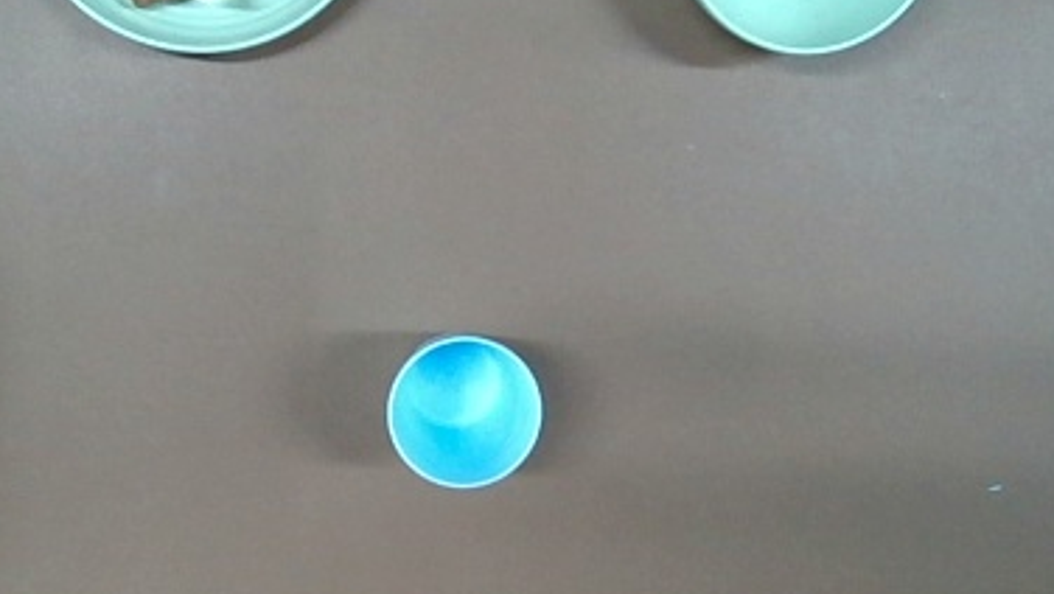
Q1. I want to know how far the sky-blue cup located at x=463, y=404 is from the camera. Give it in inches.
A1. Estimated at 24.2 inches.

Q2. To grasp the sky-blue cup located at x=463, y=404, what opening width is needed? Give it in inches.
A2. It measures about 3.3 inches.

